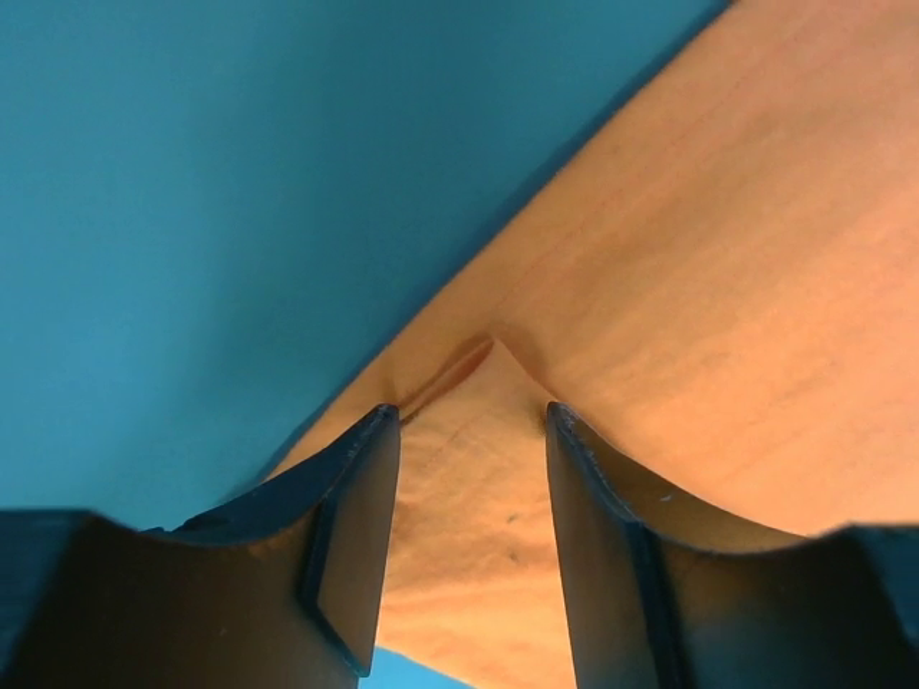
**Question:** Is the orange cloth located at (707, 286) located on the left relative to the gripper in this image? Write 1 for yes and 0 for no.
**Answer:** 0

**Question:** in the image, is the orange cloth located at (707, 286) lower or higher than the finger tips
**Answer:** higher

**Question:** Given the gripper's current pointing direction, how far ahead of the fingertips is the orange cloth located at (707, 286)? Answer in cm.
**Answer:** 2.5

